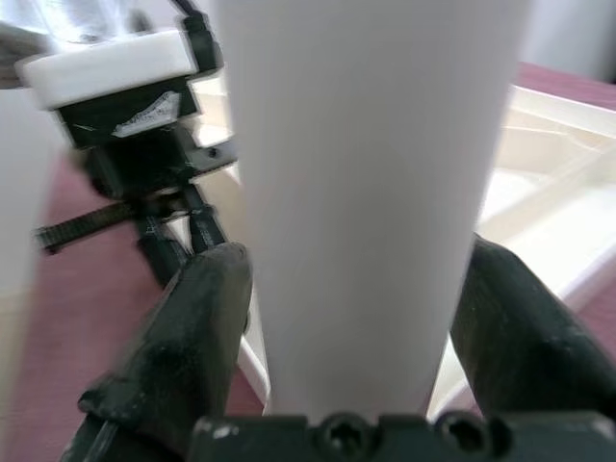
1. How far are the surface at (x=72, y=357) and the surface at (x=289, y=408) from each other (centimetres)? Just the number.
20
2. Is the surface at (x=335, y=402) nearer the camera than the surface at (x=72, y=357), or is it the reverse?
surface at (x=335, y=402)
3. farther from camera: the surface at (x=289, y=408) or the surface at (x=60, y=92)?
surface at (x=60, y=92)
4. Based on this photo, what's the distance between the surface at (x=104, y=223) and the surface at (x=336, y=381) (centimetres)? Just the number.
13
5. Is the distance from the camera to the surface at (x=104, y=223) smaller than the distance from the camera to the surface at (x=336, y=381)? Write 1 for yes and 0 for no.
0
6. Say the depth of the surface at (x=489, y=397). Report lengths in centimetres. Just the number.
7
